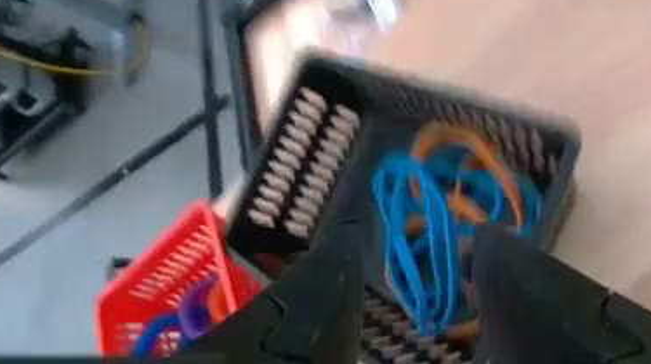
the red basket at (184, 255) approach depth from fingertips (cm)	19.3
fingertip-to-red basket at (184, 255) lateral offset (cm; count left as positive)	11.9
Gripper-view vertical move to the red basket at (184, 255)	down
